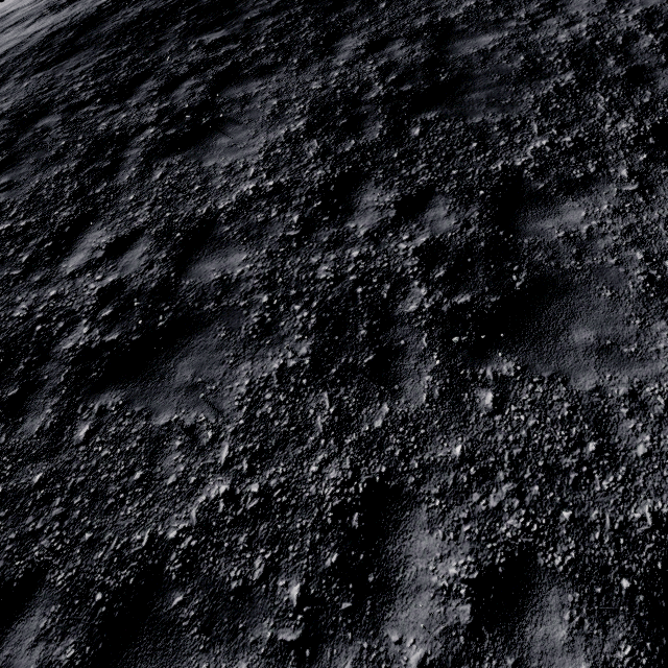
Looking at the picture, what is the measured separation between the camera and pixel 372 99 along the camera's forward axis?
18.1 feet

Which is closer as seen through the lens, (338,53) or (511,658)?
(511,658)

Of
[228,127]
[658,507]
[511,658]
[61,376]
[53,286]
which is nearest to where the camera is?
[511,658]

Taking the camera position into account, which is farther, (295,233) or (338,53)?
(338,53)

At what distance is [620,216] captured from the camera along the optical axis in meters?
3.87

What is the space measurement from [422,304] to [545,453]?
5.91 feet

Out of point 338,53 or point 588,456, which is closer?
point 588,456

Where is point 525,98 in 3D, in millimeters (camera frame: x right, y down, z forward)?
(2885, -3545, 5031)

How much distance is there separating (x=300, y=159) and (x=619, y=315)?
4.56m

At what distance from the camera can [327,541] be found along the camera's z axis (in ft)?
9.21

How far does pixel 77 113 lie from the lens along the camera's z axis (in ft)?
22.3

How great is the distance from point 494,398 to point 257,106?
611 centimetres

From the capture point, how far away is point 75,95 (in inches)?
281

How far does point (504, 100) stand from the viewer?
200 inches

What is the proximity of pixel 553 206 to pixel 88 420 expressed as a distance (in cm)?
591

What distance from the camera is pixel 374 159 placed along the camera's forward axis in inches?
193

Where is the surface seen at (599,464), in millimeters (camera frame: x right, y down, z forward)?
(2215, 1092, 2785)

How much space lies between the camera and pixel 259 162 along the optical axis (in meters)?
5.23

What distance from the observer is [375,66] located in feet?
19.5

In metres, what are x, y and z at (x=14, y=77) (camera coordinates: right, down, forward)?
(-7.80, -6.25, 8.15)

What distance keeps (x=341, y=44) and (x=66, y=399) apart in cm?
756

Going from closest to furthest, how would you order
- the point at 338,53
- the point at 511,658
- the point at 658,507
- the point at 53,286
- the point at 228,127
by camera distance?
the point at 511,658 < the point at 658,507 < the point at 53,286 < the point at 228,127 < the point at 338,53

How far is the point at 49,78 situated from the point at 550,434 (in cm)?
1185
